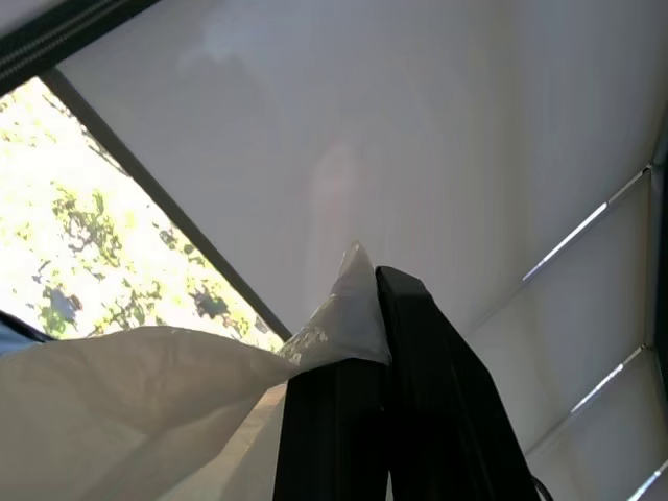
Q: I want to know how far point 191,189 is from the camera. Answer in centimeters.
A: Around 64.4cm.
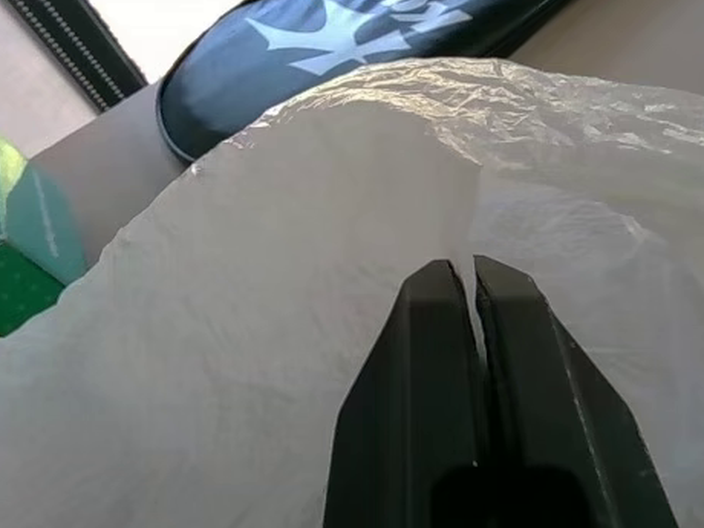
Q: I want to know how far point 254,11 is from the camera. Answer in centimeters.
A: Around 48.5cm.
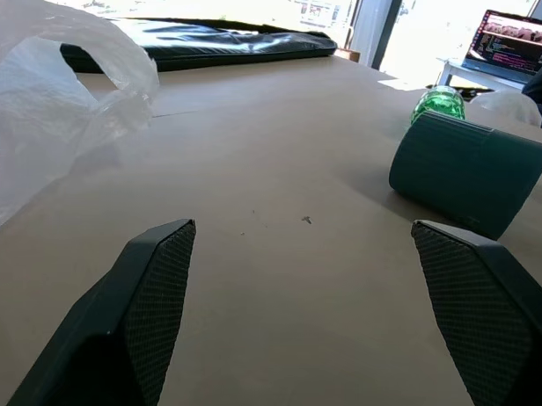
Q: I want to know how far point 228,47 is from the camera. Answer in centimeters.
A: Around 56.9cm.
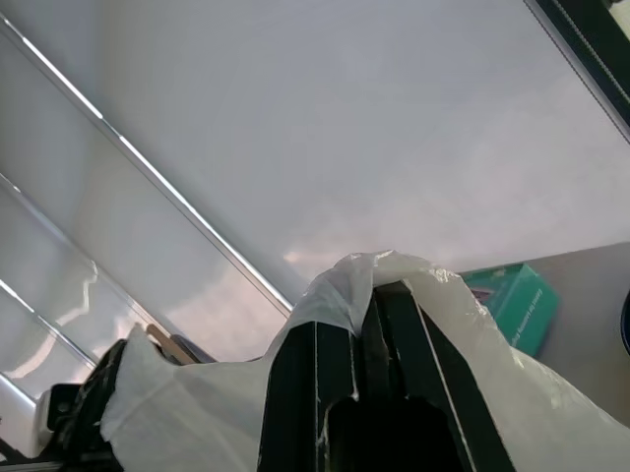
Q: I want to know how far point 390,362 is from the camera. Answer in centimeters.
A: Around 7.0cm.
